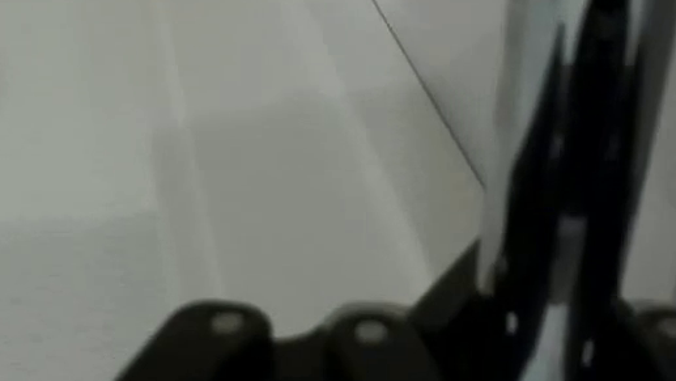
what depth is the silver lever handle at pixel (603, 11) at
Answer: Around 10.3cm
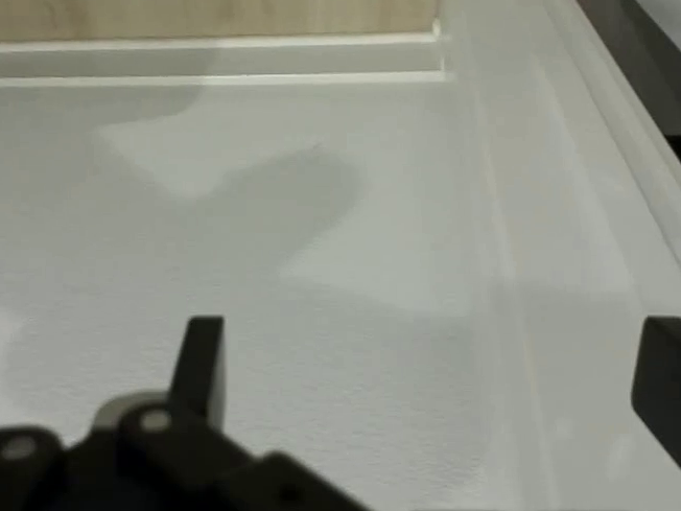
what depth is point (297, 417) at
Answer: Around 55.9cm
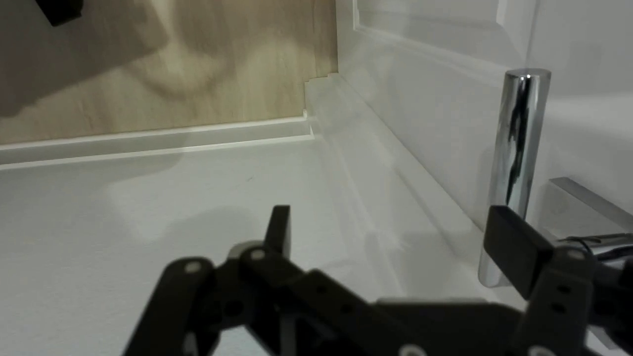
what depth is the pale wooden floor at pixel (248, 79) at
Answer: Around 110.4cm
